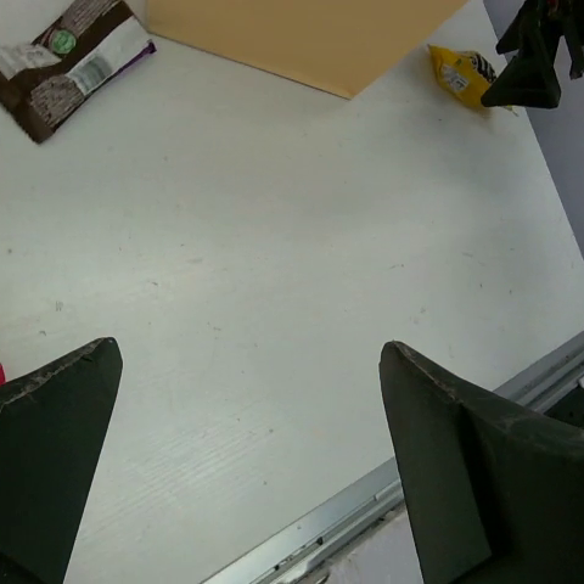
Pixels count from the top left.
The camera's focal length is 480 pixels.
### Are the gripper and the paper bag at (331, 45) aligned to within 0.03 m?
no

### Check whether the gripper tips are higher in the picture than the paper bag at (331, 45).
no

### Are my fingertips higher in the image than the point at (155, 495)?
yes

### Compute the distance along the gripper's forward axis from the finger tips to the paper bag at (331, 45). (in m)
0.341 m

